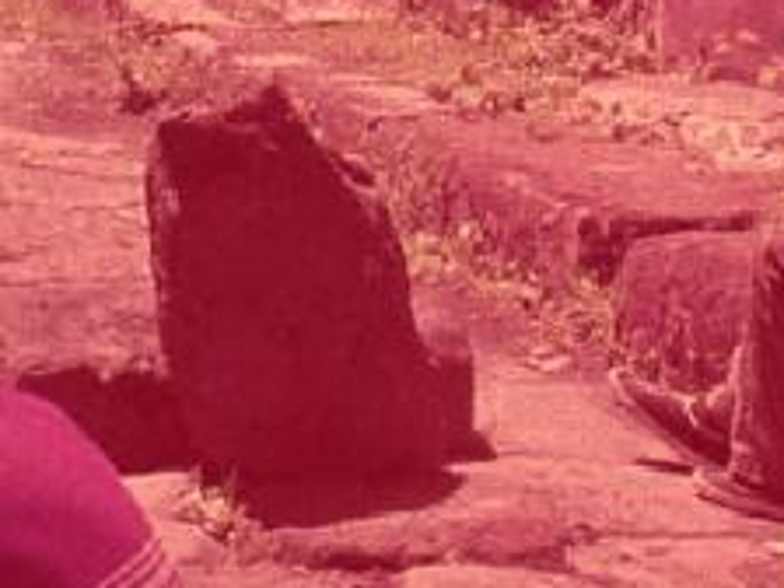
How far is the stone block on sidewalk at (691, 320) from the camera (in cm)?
532.0
